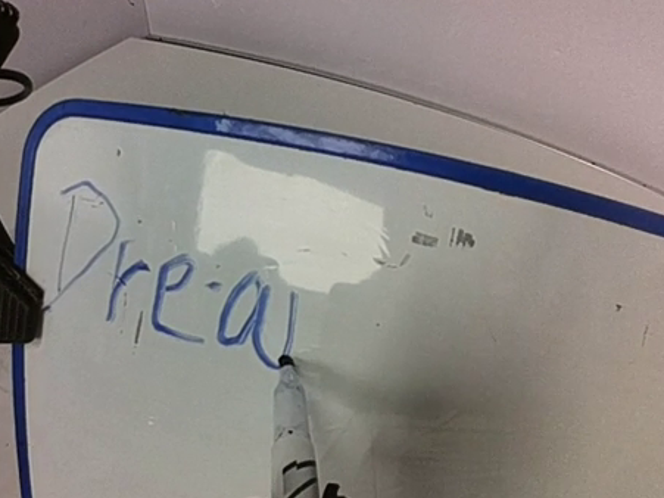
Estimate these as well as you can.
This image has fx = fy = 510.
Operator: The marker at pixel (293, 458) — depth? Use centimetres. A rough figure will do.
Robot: 10 centimetres
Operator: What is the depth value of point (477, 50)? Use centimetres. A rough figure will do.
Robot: 52 centimetres
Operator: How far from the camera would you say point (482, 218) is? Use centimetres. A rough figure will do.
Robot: 12 centimetres
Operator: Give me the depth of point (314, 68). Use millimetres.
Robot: 652 millimetres
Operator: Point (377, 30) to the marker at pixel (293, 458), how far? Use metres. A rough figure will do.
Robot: 0.56 metres
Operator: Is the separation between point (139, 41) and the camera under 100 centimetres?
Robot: yes
